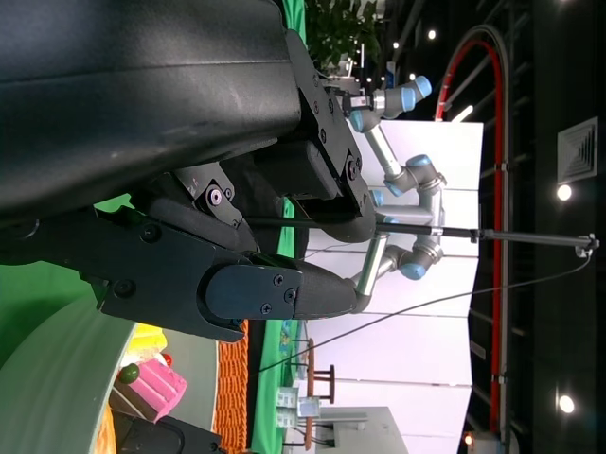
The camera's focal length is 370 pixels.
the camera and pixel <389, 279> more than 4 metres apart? Nope
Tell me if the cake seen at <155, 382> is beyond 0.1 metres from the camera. Yep
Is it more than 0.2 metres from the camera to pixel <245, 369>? Yep
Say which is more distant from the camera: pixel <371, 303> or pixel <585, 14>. Pixel <585, 14>
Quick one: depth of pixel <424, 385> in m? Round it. Around 2.2 metres
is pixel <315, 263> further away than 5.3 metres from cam Nope
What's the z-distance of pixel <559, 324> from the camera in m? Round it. Around 3.7 metres
